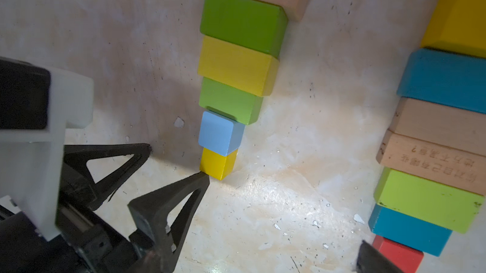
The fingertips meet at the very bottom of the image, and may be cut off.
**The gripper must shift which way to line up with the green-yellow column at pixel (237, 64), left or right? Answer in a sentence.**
From the hand's current position, the green-yellow column at pixel (237, 64) is to the left.

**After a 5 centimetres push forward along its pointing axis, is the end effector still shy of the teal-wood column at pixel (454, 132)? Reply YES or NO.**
YES.

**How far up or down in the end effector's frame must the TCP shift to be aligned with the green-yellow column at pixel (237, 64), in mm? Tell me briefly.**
Move the gripper 69 millimetres up.

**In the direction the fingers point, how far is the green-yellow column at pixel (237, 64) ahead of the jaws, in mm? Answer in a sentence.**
In the gripper's forward direction, the gap from the tips to the green-yellow column at pixel (237, 64) measures 107 millimetres.

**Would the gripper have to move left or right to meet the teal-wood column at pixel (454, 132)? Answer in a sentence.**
To center on the teal-wood column at pixel (454, 132), the arm must translate right.

